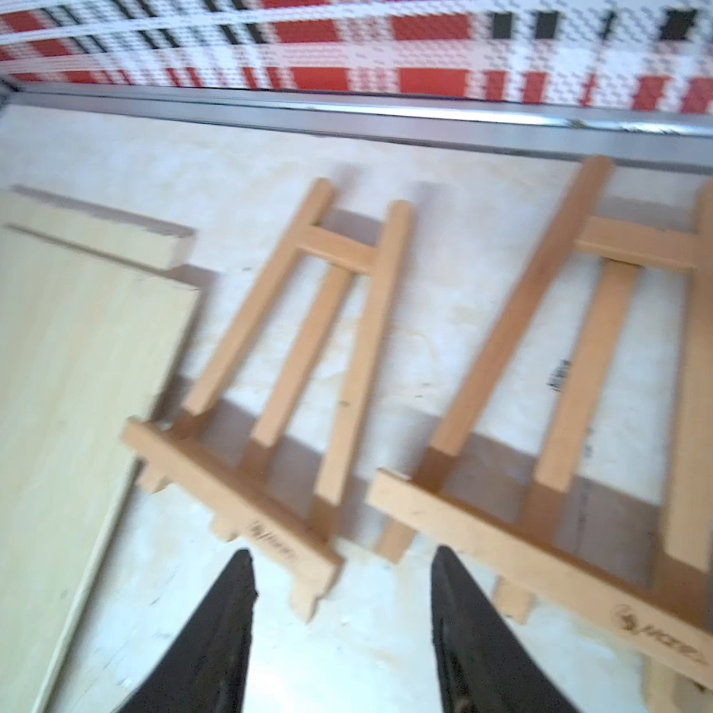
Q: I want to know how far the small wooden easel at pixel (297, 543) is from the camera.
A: Approximately 24.6cm.
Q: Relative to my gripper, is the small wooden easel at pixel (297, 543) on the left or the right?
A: Left for the small wooden easel at pixel (297, 543).
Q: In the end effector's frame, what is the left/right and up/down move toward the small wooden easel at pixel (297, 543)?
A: Go 2.4cm to the left and 12.1cm down.
